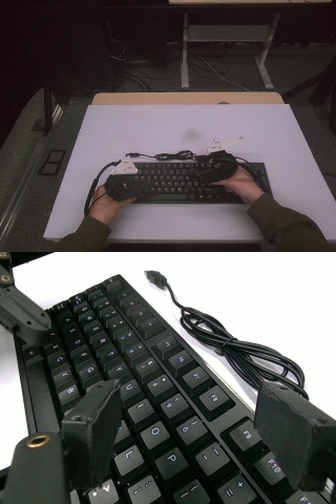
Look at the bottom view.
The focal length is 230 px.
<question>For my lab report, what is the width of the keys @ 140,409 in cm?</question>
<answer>1.6 centimeters</answer>
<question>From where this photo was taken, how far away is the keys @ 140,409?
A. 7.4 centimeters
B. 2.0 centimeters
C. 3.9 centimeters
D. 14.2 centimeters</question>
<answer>D</answer>
